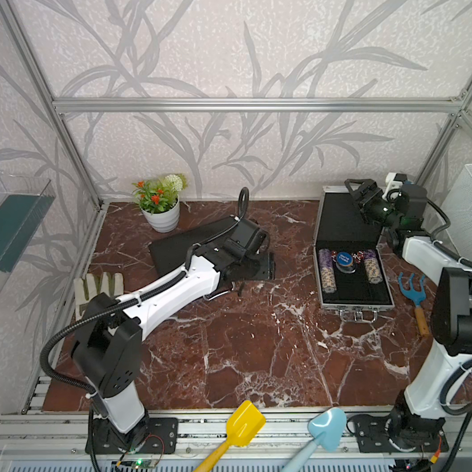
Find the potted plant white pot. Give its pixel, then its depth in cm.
(158, 198), 102.9 cm
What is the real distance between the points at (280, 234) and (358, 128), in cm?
42.2
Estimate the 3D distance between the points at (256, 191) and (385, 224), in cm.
53.9
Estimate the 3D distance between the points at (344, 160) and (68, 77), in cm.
89.1
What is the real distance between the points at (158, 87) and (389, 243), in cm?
74.7
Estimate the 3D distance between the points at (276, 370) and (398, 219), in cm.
48.1
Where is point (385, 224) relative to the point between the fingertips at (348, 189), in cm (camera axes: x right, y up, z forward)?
5.6, -10.1, -11.6
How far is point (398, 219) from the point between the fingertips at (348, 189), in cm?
20.3
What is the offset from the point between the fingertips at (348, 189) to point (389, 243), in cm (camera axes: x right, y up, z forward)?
3.8, -14.5, -17.5
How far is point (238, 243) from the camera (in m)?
0.661
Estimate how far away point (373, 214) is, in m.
0.847
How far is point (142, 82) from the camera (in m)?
0.927
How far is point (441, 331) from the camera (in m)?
0.534
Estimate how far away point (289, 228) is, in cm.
115.4
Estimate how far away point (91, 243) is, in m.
1.141
